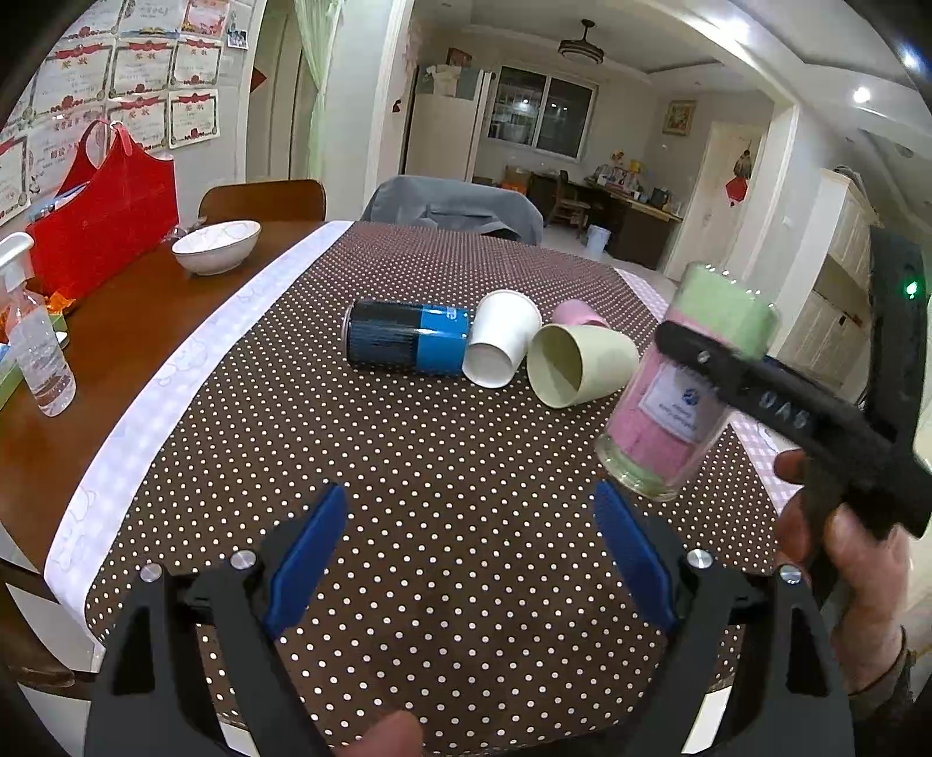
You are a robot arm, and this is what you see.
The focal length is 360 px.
How much jaw opening does the cup at (506,321) require? Answer: Roughly 5.6 cm
Do you think the cup at (506,321) or the white bowl is closer to the camera? Answer: The cup
